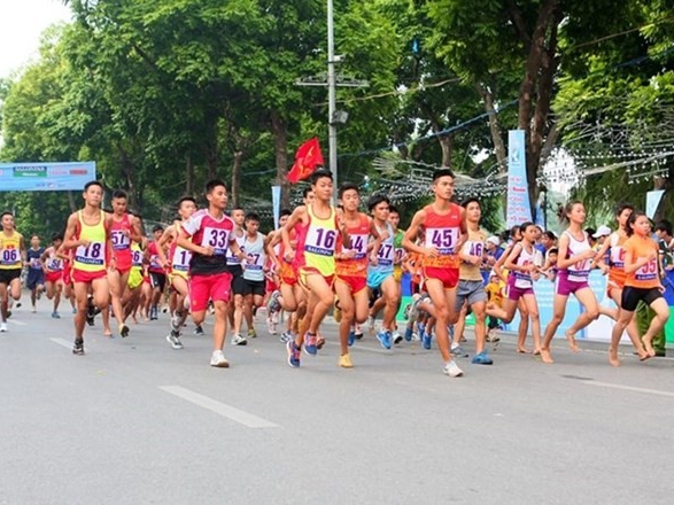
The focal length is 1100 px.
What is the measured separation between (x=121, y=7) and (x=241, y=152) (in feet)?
25.8

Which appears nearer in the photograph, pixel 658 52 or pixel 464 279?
pixel 464 279

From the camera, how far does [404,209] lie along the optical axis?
1829 inches

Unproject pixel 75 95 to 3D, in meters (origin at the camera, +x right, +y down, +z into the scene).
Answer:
(-9.49, -5.68, 39.67)

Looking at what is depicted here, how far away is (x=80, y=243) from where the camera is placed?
41.5 ft

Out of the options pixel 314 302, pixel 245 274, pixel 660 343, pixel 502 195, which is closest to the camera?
pixel 314 302

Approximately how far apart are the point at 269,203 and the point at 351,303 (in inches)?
1382

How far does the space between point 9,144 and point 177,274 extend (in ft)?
164

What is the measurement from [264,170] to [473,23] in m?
29.7

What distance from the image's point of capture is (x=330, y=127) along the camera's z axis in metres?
29.7

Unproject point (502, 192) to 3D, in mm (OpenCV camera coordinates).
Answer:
(5279, -1925, 35147)

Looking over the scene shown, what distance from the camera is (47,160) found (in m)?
53.4

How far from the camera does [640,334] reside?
13.8 m

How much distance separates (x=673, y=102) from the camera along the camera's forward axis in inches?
1020

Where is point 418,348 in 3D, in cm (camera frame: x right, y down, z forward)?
(111, 130, 1491)

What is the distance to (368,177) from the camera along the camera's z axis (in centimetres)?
4334

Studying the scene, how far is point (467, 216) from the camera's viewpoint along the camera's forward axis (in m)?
12.9

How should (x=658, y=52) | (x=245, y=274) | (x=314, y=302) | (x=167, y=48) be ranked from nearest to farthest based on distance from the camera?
1. (x=314, y=302)
2. (x=245, y=274)
3. (x=658, y=52)
4. (x=167, y=48)

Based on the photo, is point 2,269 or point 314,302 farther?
point 2,269

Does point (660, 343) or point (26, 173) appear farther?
point (26, 173)

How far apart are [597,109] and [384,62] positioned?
7366mm

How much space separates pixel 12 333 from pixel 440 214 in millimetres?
8335

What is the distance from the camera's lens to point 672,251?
635 inches
